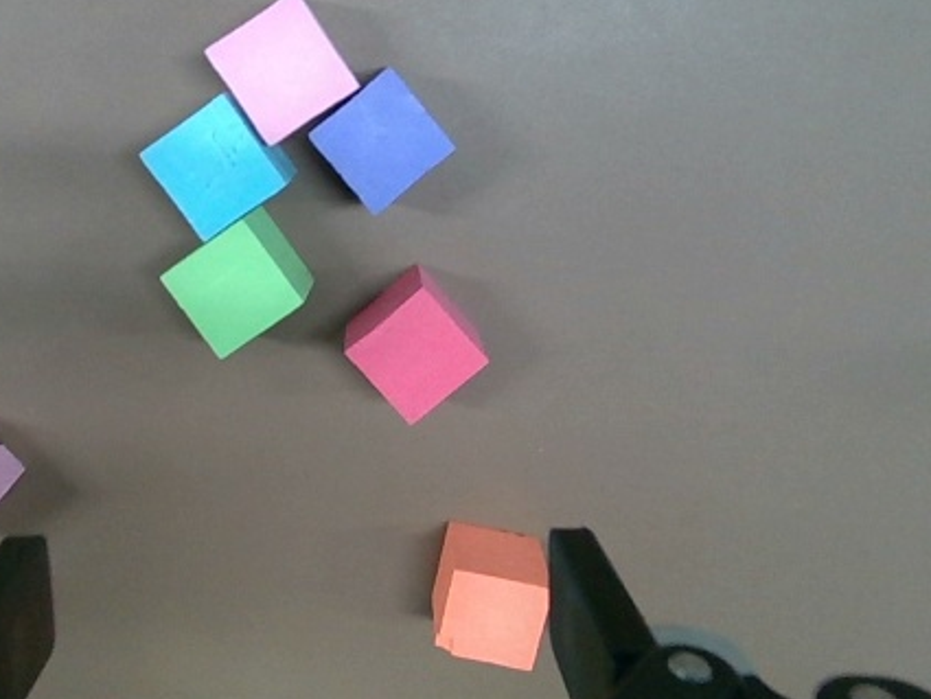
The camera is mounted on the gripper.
Compared with the jaws, the blue block seen at x=213, y=165 is further to the left in the image.
The matte pink foam cube seen at x=412, y=340, as compared with the green block seen at x=248, y=279, is found further to the right in the image.
To get to the spot where the blue block seen at x=213, y=165 is, the pink block seen at x=281, y=66 should go, by the camera's axes, 1.5 inches to the left, 2.0 inches down and 0.5 inches forward.
